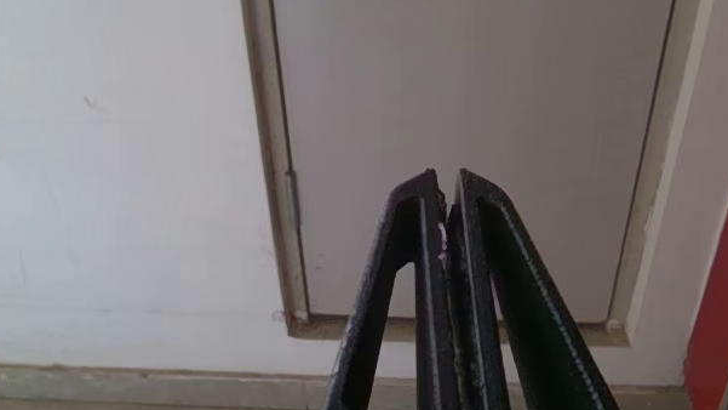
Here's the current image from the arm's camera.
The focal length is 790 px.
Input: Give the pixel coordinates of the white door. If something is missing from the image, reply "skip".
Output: [471, 27]
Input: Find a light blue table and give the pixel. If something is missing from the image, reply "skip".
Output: skip
